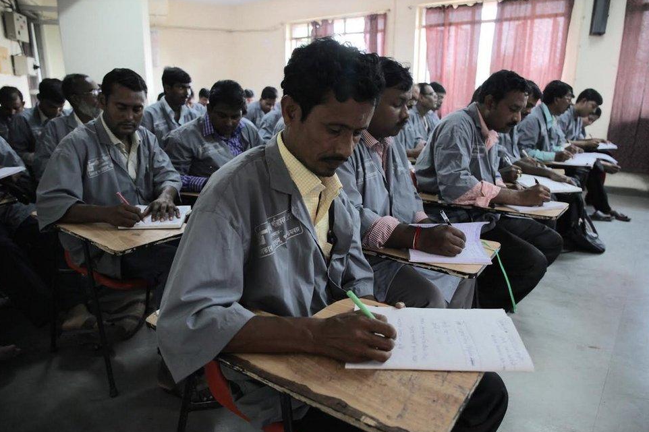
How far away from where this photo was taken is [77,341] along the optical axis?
2.32 meters

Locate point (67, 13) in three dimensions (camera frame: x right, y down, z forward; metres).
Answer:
(-2.73, -2.16, 4.73)

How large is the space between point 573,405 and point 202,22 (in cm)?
1010

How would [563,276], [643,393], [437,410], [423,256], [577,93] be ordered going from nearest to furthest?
[437,410], [423,256], [643,393], [563,276], [577,93]

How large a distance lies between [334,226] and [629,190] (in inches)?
261

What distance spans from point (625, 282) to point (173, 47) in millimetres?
9401

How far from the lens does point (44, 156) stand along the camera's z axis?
2.88 meters

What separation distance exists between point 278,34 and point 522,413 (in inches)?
356

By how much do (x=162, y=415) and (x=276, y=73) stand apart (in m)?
8.75

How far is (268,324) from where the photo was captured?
2.89ft

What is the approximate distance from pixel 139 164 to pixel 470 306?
1905mm

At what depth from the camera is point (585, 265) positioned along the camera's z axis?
141 inches

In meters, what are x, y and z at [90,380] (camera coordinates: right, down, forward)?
(-1.07, 0.75, 2.03)

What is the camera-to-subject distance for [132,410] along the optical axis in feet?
6.00

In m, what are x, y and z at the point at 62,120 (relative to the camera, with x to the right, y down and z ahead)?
(-1.84, -0.67, 3.12)

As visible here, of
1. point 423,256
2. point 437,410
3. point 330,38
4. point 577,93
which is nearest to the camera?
point 437,410

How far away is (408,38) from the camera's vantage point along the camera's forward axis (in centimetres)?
771

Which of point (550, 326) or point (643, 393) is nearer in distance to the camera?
point (643, 393)

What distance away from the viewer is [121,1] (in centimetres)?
484

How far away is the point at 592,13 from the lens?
6.05 meters

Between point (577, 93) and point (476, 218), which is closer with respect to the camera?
point (476, 218)

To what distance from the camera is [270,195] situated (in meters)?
1.05

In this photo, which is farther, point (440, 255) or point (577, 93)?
point (577, 93)
